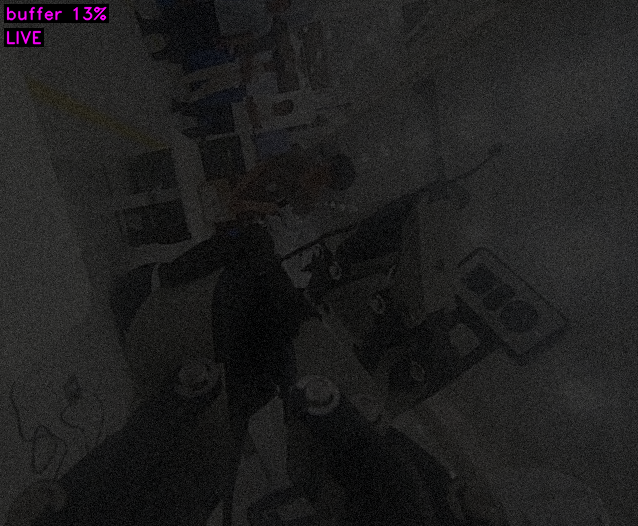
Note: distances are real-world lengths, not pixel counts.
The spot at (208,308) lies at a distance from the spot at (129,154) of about 343.5cm.
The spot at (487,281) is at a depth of 26.8cm.
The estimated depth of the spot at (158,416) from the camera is 8.1cm.
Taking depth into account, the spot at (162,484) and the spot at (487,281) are 23.2cm apart.
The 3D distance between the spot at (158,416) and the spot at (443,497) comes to 5.4cm.
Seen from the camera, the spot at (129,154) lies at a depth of 313.1cm.
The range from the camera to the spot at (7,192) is 46.0cm.
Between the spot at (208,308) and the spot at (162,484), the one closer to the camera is the spot at (162,484).
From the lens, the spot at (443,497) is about 7.5cm away.
